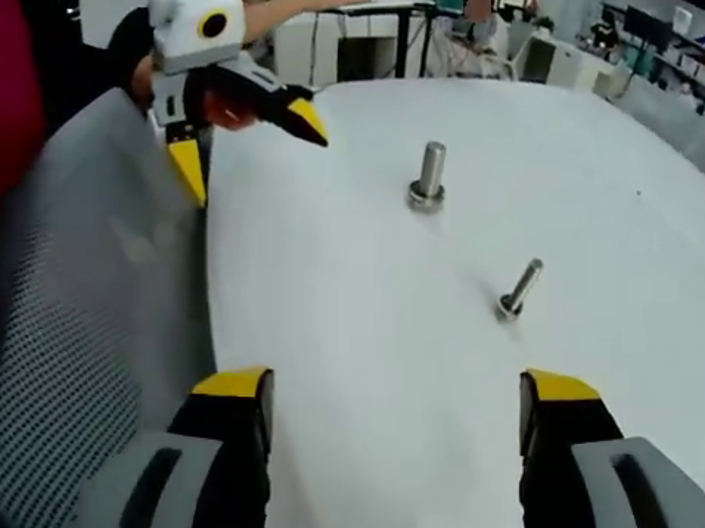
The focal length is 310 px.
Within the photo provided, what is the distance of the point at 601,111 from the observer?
0.585m

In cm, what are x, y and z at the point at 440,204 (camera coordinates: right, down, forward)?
(8.7, -5.9, 29.9)

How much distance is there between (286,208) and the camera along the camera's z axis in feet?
0.972

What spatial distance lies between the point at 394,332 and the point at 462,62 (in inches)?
89.19

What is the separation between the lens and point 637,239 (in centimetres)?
26.5

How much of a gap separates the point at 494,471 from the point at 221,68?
35.1cm

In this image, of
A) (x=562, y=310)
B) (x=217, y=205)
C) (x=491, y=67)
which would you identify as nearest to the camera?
(x=562, y=310)

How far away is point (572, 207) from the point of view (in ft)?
0.987

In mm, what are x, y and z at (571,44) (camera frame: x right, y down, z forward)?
(2742, -2771, 2513)

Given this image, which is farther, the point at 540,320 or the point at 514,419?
the point at 540,320

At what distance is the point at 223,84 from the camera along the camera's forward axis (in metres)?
0.219

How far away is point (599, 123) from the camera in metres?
0.513

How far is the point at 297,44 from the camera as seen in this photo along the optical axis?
64.69 inches

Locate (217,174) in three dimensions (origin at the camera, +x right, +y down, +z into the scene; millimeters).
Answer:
(-164, -103, 341)

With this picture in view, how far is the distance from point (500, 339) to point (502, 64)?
229.8 cm

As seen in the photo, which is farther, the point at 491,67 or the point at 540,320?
the point at 491,67

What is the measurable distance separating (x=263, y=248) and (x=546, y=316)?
9.50 inches

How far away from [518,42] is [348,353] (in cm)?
268.2

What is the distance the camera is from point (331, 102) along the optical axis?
0.476 meters

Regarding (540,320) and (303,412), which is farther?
(540,320)

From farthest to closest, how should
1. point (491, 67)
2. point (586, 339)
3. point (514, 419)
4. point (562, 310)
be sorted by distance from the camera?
point (491, 67) > point (562, 310) > point (586, 339) > point (514, 419)

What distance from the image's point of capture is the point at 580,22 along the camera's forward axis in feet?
7.641

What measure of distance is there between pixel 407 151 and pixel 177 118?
0.272m
